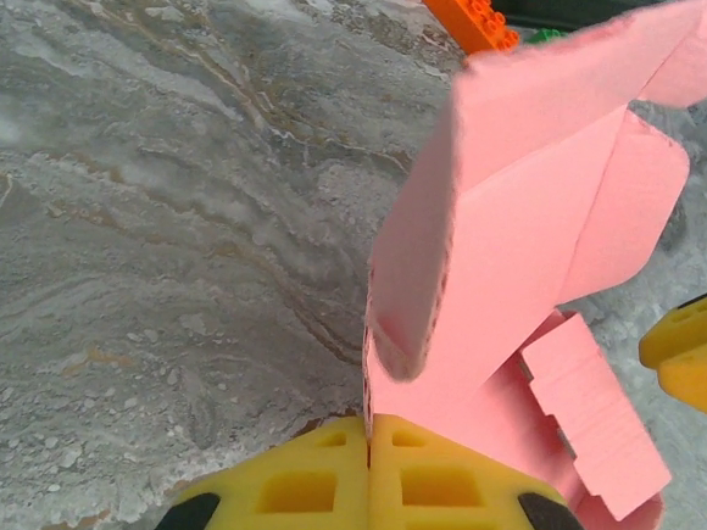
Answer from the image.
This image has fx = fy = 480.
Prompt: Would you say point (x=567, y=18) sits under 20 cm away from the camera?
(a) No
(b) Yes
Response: (a) No

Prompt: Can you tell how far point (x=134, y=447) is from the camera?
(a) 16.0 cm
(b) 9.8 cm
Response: (a) 16.0 cm

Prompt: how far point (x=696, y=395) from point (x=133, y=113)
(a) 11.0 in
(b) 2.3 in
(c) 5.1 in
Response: (a) 11.0 in

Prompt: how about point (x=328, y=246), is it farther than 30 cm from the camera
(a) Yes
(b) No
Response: (b) No

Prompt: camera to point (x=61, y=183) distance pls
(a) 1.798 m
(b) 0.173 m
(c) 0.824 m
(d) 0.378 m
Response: (b) 0.173 m

